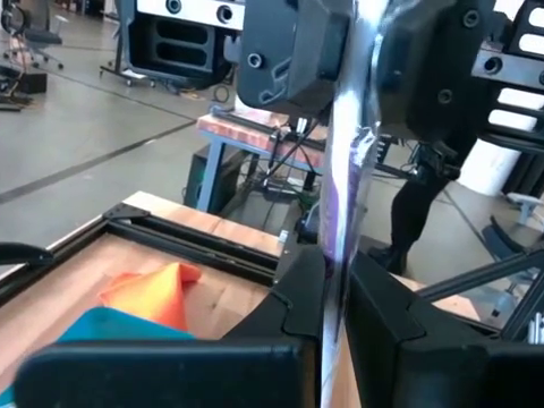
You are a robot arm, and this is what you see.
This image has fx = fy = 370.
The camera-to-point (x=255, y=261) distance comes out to 671 mm.
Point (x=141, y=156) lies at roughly 3325 mm from the camera.
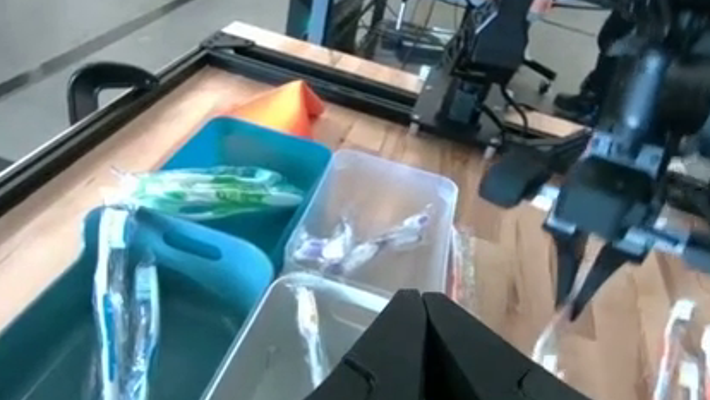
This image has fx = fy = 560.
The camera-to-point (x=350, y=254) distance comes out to 432 mm.
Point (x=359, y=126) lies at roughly 747 mm from the camera.
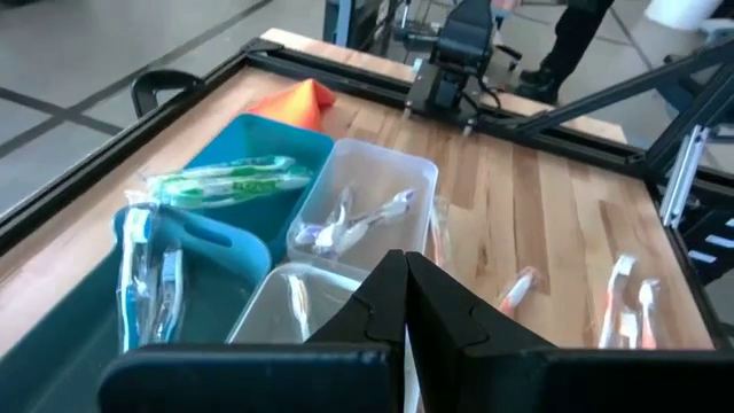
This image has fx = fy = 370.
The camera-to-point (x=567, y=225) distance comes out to 508 mm.
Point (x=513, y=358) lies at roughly 43 mm from the camera.
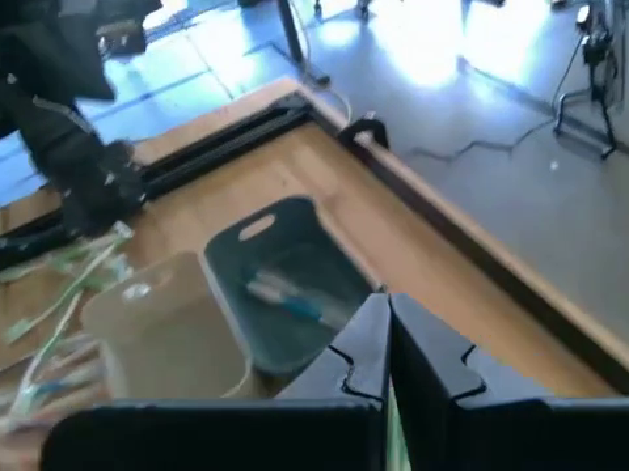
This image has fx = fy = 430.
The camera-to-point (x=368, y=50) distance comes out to 2623 mm.
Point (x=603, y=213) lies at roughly 1463 mm from the camera.
